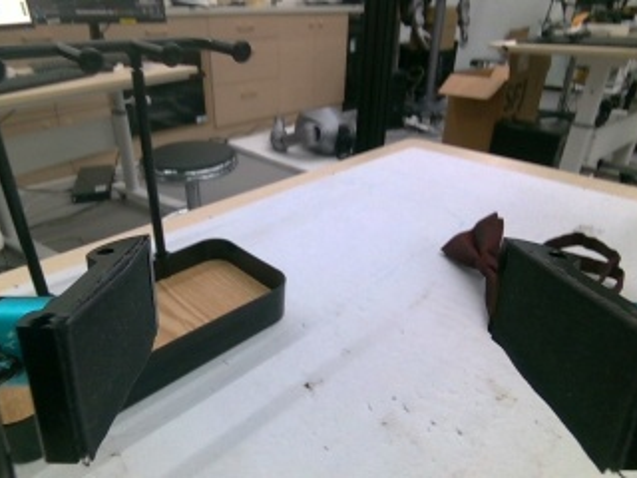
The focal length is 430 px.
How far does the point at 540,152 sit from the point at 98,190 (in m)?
2.113

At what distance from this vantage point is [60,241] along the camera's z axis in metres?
1.661

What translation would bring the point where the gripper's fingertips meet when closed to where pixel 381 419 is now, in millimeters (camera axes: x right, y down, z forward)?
(35, 95, 134)

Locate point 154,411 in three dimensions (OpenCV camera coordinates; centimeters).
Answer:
(-9.5, 9.9, 24.0)

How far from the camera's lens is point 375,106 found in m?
1.527

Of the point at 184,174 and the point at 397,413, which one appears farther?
the point at 184,174

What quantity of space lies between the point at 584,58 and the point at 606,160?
0.816 meters

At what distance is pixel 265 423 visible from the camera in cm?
24.0

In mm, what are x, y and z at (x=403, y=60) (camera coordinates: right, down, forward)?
(696, -1488, 3658)

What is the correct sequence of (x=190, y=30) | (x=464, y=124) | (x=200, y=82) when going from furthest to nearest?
(x=200, y=82), (x=190, y=30), (x=464, y=124)

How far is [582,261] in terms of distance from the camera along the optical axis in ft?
1.297

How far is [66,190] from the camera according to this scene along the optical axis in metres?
2.133

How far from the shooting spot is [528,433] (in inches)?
9.65

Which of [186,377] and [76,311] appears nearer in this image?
[76,311]

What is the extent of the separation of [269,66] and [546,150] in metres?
1.934

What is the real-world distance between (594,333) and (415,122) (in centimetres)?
356.1

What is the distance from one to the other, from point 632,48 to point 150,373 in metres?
2.055

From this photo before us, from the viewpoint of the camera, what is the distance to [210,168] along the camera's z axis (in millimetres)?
1274

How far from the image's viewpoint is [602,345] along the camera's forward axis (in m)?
0.072

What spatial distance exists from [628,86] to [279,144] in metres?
2.003

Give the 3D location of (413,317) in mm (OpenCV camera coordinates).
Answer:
(69, 59, 329)

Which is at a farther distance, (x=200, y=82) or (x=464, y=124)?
(x=200, y=82)

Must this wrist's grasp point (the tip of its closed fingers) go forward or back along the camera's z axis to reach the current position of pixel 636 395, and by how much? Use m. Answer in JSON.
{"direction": "back", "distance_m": 0.047}

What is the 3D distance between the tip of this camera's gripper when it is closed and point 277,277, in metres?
0.214

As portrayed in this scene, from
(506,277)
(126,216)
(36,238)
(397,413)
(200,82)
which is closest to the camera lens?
(506,277)

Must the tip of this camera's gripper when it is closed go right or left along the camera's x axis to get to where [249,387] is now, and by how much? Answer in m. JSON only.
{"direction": "left", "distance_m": 0.043}

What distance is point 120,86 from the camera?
1.375 m
